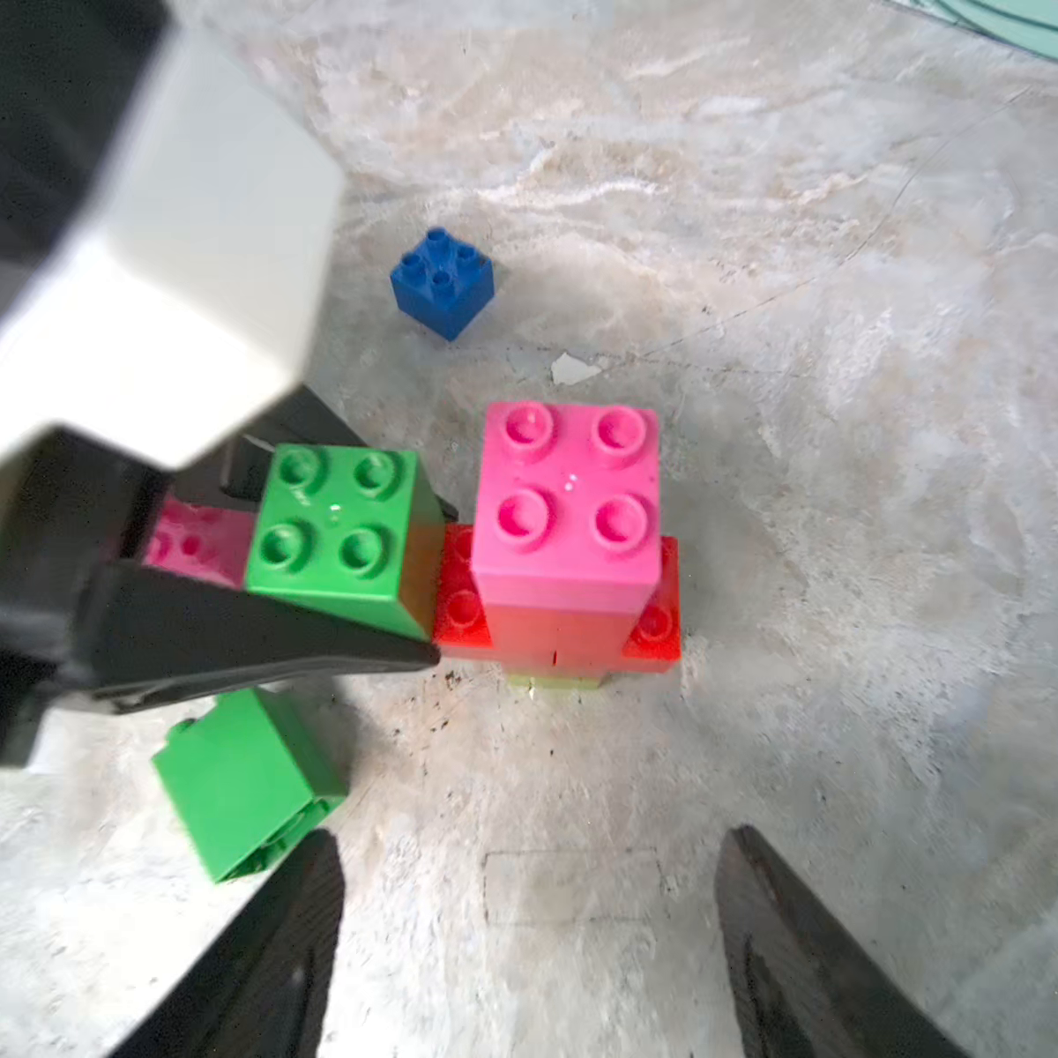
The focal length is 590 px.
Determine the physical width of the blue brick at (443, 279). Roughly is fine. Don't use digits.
four centimetres

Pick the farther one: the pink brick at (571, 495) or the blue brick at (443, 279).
the blue brick

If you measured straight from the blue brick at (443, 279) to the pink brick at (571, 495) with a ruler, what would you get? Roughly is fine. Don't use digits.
seventeen centimetres

